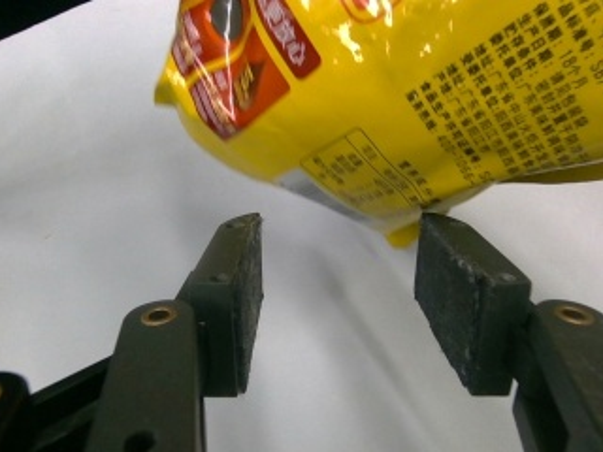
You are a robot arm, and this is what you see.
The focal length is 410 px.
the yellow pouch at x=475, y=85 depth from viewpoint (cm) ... 8.2
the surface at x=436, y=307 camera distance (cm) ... 9.1
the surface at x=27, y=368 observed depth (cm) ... 16.5
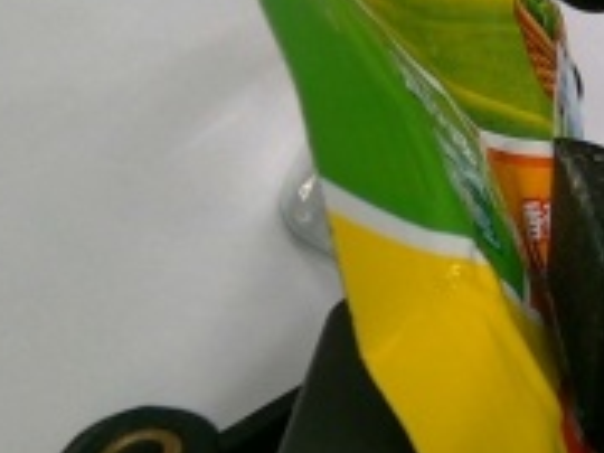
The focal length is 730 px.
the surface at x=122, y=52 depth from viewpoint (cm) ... 29.0
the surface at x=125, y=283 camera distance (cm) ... 25.5
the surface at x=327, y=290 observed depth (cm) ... 27.1
